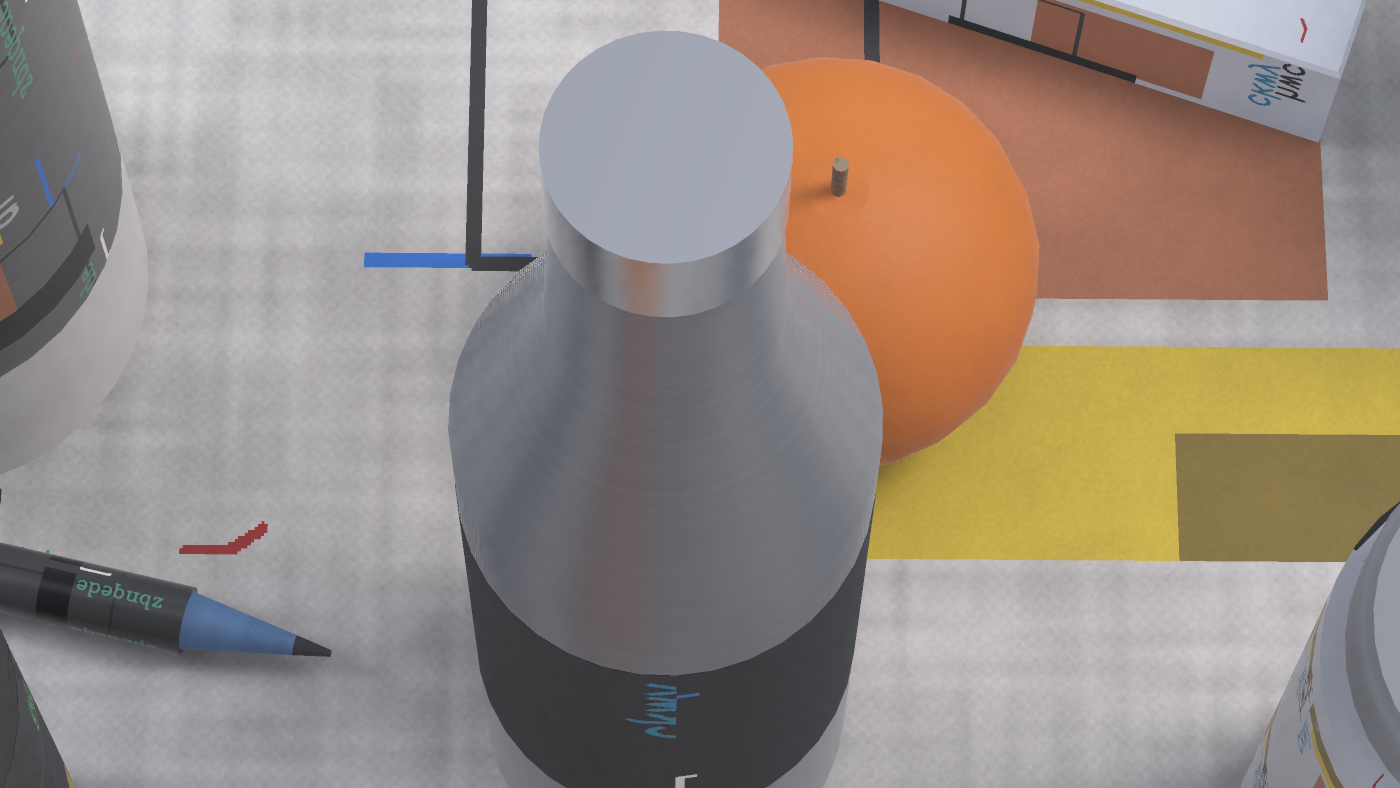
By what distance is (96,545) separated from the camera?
0.74 meters

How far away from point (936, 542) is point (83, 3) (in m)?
0.18

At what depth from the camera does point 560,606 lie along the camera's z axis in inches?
23.37

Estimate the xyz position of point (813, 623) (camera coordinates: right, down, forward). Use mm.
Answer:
(16, 32, 617)

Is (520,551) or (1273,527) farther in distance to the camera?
(1273,527)

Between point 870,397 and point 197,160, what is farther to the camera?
point 197,160

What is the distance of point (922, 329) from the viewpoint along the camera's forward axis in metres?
0.69

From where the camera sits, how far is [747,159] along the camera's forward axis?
1.682 ft

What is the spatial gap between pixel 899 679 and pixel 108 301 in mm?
146

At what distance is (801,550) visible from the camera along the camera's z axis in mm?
588

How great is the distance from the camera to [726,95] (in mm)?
516

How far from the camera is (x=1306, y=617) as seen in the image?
2.414ft

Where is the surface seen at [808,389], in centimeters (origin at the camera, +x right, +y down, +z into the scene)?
(1.4, -0.1, 57.2)

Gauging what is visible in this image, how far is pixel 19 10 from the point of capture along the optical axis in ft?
2.04

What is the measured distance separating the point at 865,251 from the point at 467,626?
10.0cm

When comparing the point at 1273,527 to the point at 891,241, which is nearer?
the point at 891,241

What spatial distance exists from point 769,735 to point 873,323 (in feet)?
0.24
